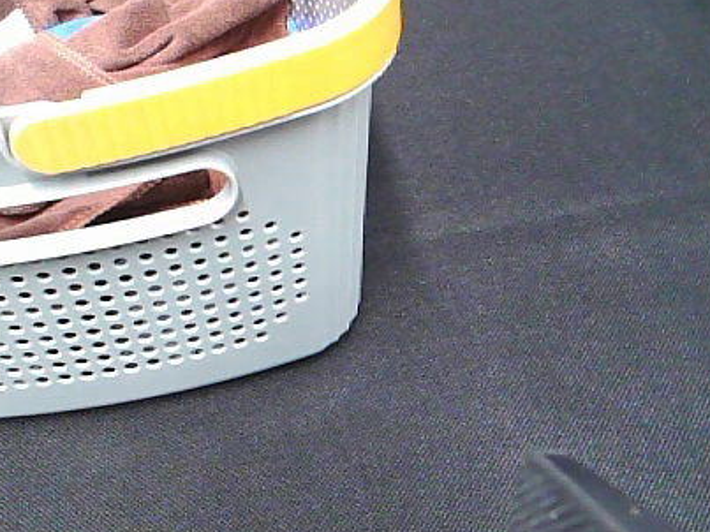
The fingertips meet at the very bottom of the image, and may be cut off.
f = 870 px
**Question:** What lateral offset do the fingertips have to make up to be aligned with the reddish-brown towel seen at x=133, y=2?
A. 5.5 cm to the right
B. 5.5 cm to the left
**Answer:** B

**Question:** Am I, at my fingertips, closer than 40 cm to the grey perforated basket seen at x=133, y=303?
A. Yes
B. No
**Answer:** A

